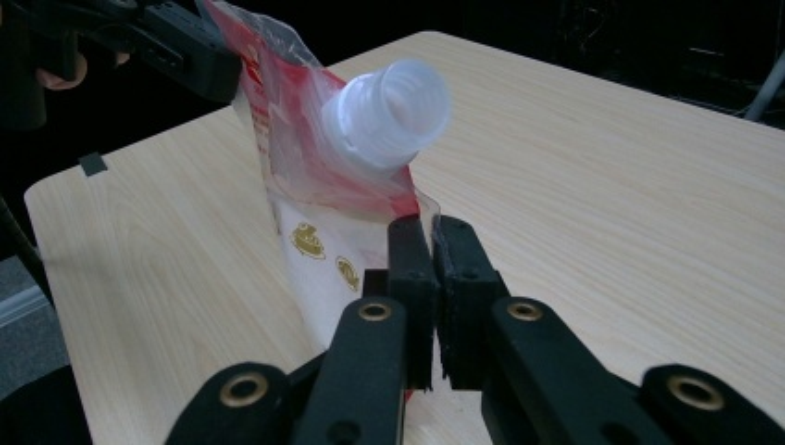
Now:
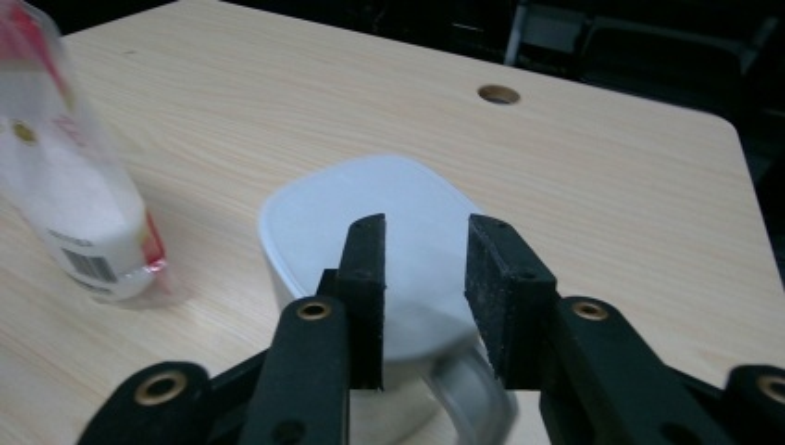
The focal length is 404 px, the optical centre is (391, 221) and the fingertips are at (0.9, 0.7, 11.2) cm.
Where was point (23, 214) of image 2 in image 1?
[302, 315]
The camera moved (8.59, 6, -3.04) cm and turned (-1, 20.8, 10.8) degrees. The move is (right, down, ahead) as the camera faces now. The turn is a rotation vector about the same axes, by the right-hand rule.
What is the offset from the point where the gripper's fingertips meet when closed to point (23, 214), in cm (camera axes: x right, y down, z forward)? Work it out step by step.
In image 1: (302, 315)
Lens distortion: small
Without the rotation = (302, 315) rotated by (1, -20.8, -10.8) degrees = (152, 354)
Disparity in y = 354 - 214 = 140 px
Pixels from centre = 354 - 221 = 133 px
Depth = (focal length * move down - pixels from centre * move ahead) / disparity = (404 * 6 - 133 * (-3.04)) / 140 = (2424 - (-404.32)) / 140 = 2828.32 / 140 = 20.2 cm
Right of the camera ≈ -18.6 cm
Down from the camera ≈ -0.4 cm
From the fingertips = (right, down, depth) - fingertips = (-18.6, -0.4, 20.2) - (0.9, 0.7, 11.2) = (-19.5, -1.1, 9.0) cm
If I closed now, would that point be between the fingertips? no
